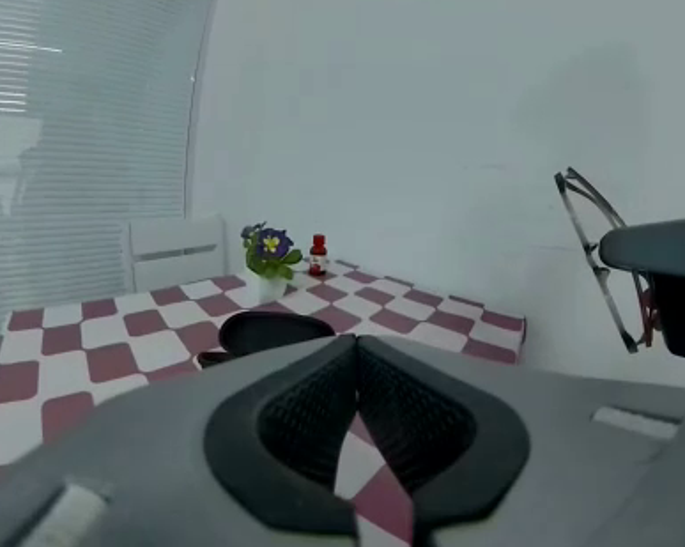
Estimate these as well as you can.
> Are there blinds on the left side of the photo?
Yes, there are blinds.
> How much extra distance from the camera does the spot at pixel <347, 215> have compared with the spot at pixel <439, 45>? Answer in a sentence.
The additional distance from the camera to the spot at pixel <347, 215>, beyond the spot at pixel <439, 45>, is 284 mm.
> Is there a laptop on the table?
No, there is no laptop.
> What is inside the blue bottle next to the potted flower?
The bottle is red, not blue, and its contents aren't clear.
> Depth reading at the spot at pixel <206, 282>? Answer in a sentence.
Relative to the camera, the spot at pixel <206, 282> sits at a depth of 587 mm.
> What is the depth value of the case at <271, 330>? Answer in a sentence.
The distance between the lens and the case at <271, 330> is 418 mm.
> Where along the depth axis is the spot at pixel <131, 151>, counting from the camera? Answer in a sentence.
The estimated depth of the spot at pixel <131, 151> from the camera is 674 mm.
